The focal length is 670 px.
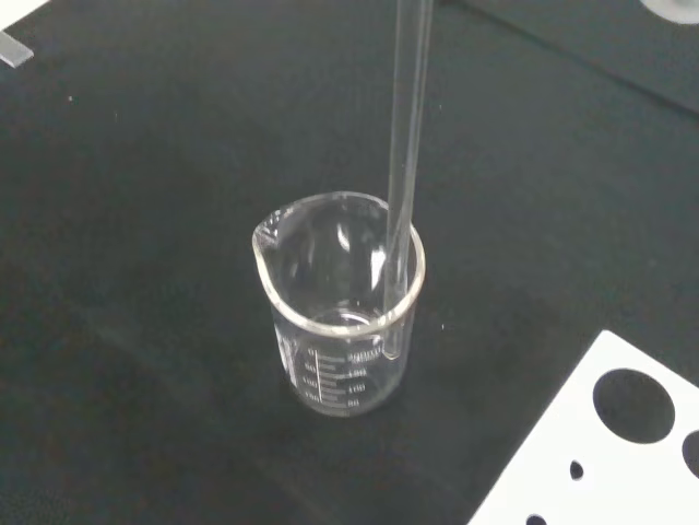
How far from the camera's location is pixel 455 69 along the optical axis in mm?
477

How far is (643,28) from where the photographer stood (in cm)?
50.2

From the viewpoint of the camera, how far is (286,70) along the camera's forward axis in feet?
1.562

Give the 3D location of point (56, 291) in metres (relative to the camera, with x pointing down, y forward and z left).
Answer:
(0.016, 0.374, 0.165)

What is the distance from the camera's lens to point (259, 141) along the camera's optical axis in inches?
17.24

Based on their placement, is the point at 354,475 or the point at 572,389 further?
the point at 354,475

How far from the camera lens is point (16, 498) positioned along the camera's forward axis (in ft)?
1.023

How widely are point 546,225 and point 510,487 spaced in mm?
197

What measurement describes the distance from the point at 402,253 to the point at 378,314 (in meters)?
0.068

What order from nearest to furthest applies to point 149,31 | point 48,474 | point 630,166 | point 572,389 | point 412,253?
point 572,389 → point 412,253 → point 48,474 → point 630,166 → point 149,31

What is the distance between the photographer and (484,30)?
0.501 m

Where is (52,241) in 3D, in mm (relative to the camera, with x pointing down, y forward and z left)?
(-13, 393, 175)

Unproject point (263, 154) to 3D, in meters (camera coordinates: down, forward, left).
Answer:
(-0.070, 0.432, 0.058)

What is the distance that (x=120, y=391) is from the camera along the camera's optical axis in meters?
0.341

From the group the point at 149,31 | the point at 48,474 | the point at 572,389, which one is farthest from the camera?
the point at 149,31

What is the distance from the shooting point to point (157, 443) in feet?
1.072

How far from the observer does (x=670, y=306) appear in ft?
1.216

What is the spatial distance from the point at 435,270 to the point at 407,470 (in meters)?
0.116

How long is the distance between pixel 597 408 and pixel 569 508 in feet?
0.125

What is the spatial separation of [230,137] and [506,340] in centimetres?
22.0

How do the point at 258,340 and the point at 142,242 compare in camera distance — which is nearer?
the point at 258,340

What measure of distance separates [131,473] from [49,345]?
8.7 cm

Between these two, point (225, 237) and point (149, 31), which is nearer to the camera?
point (225, 237)
